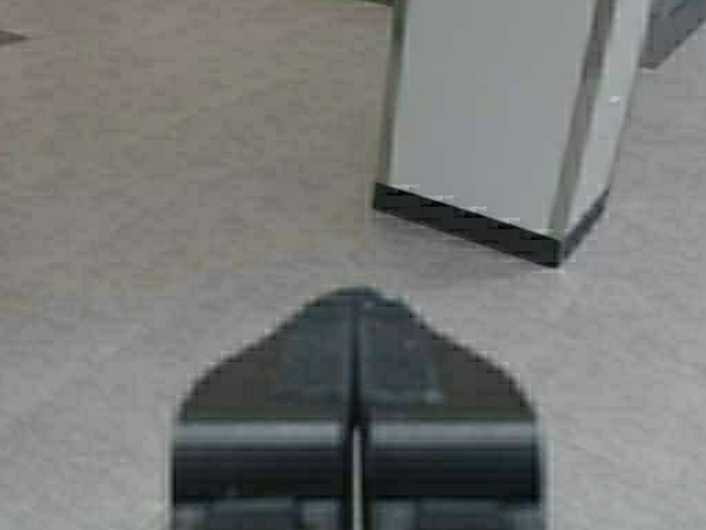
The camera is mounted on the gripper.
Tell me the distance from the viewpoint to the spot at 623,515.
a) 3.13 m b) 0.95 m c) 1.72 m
c) 1.72 m
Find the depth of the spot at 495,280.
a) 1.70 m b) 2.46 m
b) 2.46 m
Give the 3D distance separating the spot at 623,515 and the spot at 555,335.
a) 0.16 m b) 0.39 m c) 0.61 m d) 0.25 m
c) 0.61 m
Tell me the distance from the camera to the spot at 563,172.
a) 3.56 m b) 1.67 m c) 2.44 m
c) 2.44 m
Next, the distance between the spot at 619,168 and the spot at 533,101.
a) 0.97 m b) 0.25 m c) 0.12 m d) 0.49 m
a) 0.97 m
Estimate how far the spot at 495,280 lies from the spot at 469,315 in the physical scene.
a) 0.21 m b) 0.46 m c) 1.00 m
a) 0.21 m
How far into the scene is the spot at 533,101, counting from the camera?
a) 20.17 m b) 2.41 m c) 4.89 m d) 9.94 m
b) 2.41 m
